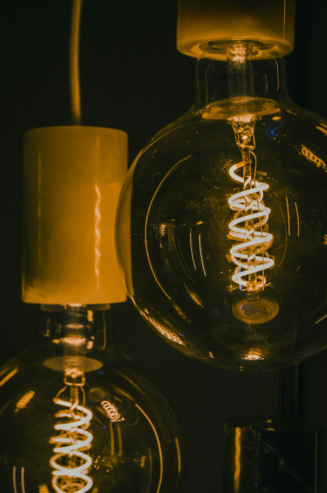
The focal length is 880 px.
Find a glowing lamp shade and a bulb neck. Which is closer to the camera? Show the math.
Glowing lamp shade: pixel (71, 214), depth ≈ 47.7 cm
Bulb neck: pixel (239, 85), depth ≈ 42.1 cm
Compare the depths: 42.1 < 47.7
Closer to the camera: bulb neck
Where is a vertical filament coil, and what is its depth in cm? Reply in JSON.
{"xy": [247, 234], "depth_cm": 39.2}
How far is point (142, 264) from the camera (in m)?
0.406
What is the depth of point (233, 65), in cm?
42.0
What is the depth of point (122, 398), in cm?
45.6
